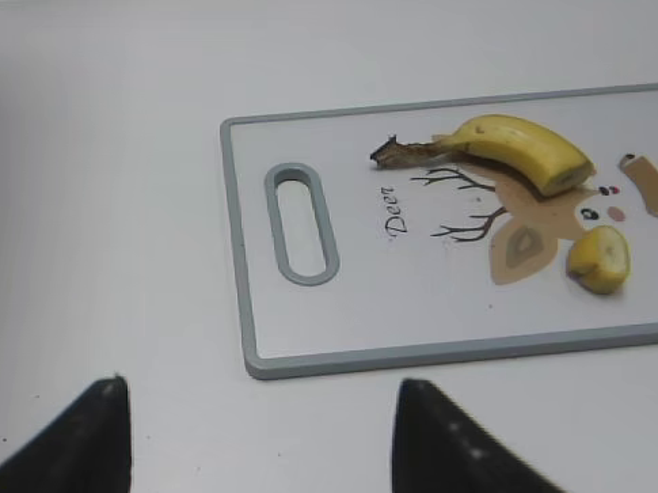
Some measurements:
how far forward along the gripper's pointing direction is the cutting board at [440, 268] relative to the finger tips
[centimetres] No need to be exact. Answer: around 29 cm
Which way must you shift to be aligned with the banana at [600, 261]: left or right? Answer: right
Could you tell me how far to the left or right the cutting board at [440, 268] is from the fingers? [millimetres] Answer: right by 117 mm
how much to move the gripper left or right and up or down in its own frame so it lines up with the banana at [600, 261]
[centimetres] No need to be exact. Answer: right by 20 cm, down by 7 cm
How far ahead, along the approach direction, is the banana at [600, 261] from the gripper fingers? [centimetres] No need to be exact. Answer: around 27 cm
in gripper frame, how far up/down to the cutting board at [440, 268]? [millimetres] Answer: down by 86 mm
